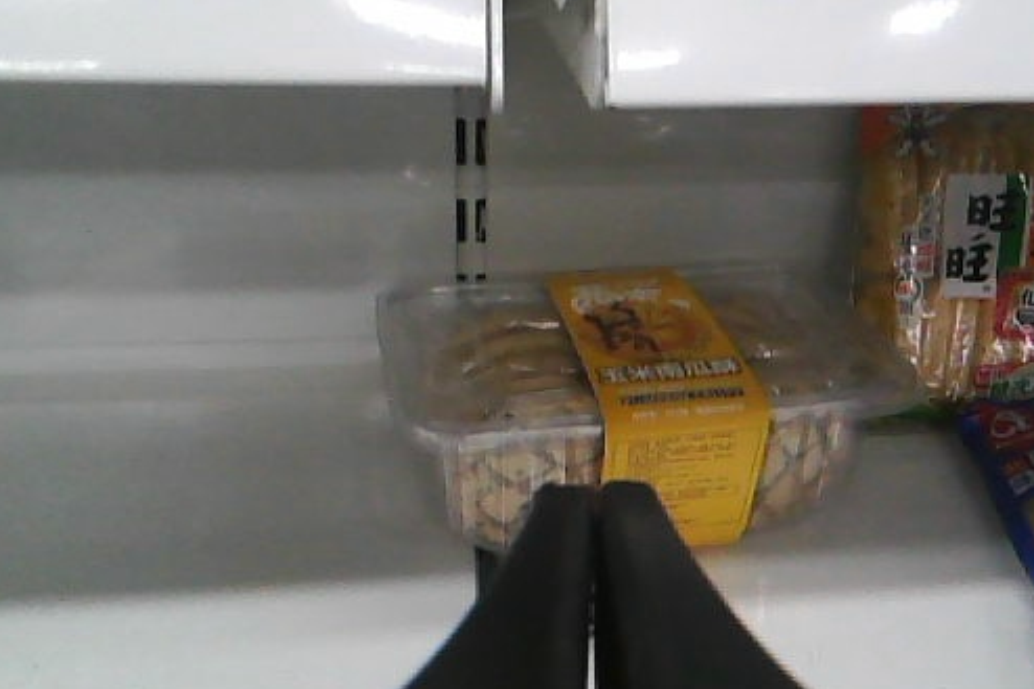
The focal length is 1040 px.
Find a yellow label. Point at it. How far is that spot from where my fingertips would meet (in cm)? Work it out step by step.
Where the fingertips would meet: at (594, 560), depth ≈ 12.0 cm
Yellow label: at (685, 407), depth ≈ 43.6 cm
Ahead = object depth - fingertip depth = 43.6 - 12.0 = 31.6 cm
Right of the fingertips ≈ 3.9 cm
Down from the fingertips ≈ 1.5 cm
Total distance = sqrt(ahead^2 + right^2 + down^2) = sqrt(31.6^2 + 3.9^2 + 1.5^2) = 31.9 cm
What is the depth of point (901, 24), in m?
0.206
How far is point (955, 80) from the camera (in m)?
0.210
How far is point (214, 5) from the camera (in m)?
0.208
